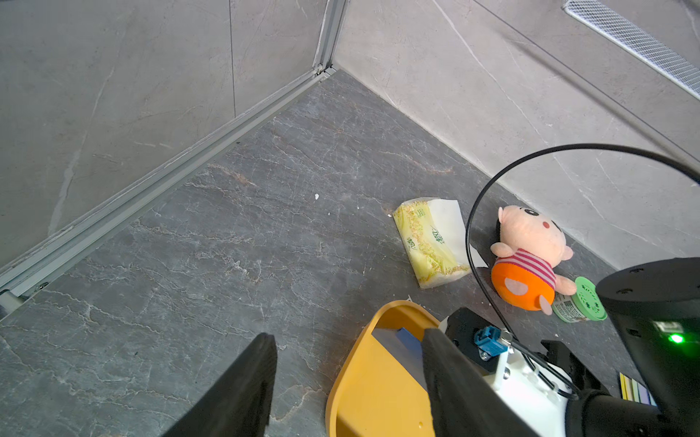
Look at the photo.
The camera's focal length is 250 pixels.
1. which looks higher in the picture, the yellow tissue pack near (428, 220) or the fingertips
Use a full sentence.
In the picture, the yellow tissue pack near (428, 220) appears higher than the fingertips.
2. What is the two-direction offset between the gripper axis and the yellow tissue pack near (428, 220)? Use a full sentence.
Move the gripper 12.6 cm to the right and 10.3 cm down.
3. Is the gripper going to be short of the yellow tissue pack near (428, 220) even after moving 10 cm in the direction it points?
Yes
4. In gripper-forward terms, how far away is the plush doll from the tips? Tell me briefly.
Roughly 26.9 cm.
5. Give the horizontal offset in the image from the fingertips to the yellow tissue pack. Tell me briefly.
12.6 cm to the right, more or less.
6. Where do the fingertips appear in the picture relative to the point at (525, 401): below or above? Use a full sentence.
The fingertips appear above the point at (525, 401) in the picture.
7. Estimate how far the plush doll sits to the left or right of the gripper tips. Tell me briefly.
My estimate is 29.9 cm to the right.
